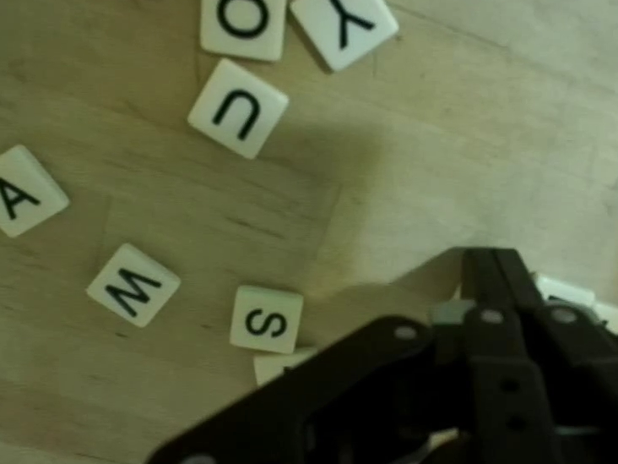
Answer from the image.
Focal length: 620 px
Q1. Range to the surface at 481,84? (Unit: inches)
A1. About 5.9 in from the camera.

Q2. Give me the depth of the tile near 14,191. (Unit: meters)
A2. The tile near 14,191 sits about 0.166 m away.

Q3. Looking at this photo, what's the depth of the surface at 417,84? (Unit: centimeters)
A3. Maybe 15.0 cm.

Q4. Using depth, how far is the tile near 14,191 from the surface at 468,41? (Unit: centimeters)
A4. About 11.9 cm apart.

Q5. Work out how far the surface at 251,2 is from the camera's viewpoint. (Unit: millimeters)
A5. 142 mm from the camera.

